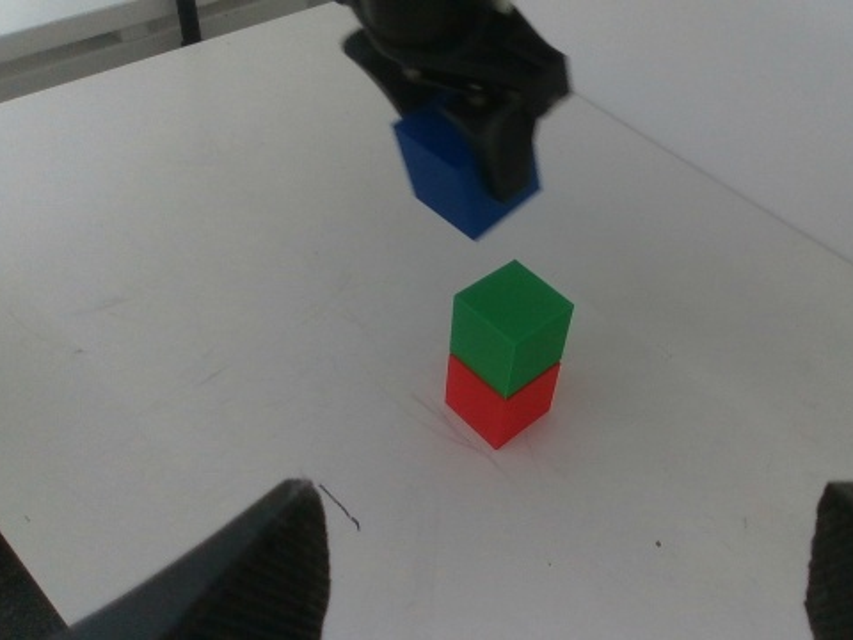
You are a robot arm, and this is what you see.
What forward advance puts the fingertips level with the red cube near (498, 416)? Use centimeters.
33.8 centimeters.

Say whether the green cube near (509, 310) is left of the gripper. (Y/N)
Y.

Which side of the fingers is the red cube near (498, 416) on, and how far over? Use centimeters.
Left by 2.6 centimeters.

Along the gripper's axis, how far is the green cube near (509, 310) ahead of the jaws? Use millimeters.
326 millimeters.

